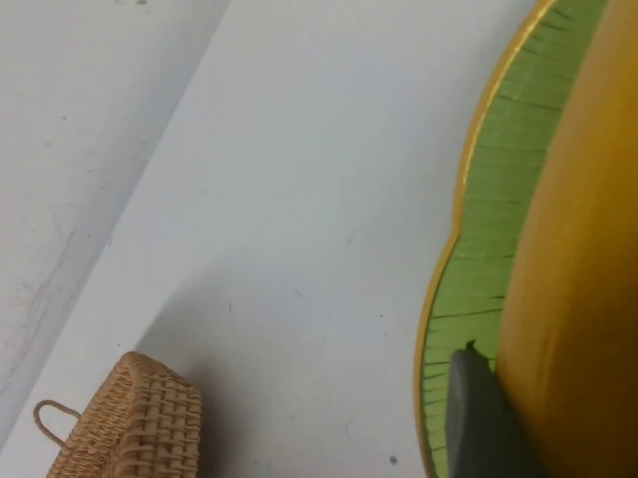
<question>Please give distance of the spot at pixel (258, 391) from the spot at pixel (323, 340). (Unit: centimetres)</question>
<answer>5.7</answer>
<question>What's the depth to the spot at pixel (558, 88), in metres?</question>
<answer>0.152</answer>
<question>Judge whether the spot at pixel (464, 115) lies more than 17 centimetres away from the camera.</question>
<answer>yes</answer>
